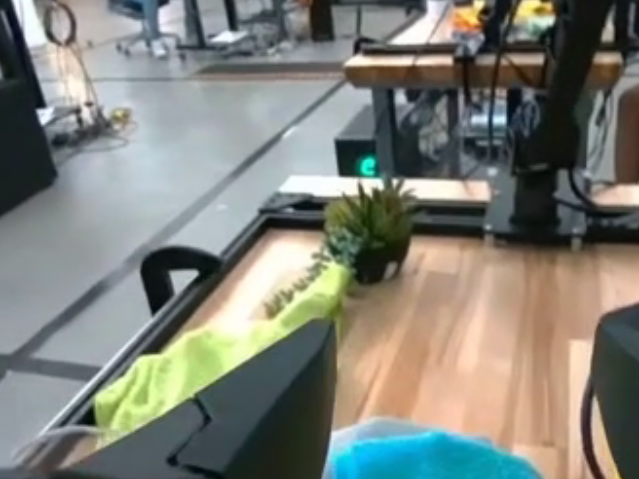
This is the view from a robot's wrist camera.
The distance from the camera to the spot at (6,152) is three hundred fifty centimetres.
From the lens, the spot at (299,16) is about five hundred seventy-five centimetres away.
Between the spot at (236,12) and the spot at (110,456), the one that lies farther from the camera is the spot at (236,12).
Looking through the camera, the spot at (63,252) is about three hundred one centimetres away.
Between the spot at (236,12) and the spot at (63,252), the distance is three hundred fifty centimetres.
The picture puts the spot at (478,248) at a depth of seventy-nine centimetres.
